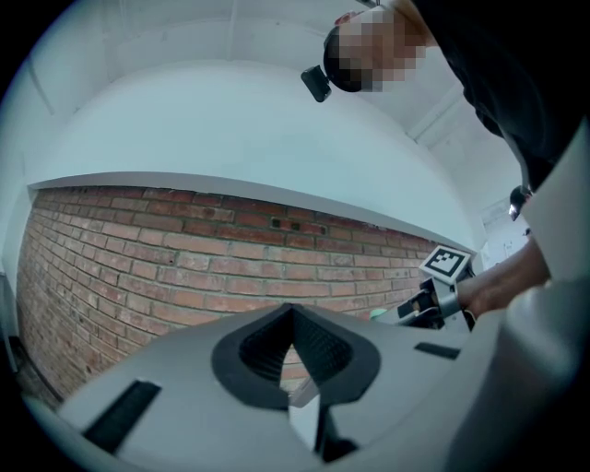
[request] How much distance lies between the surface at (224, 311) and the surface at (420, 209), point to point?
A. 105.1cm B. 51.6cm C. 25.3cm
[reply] A. 105.1cm
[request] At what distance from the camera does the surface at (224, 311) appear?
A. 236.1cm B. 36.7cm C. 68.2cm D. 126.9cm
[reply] B. 36.7cm
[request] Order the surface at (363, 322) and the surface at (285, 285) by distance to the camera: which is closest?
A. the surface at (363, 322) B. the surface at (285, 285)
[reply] A. the surface at (363, 322)
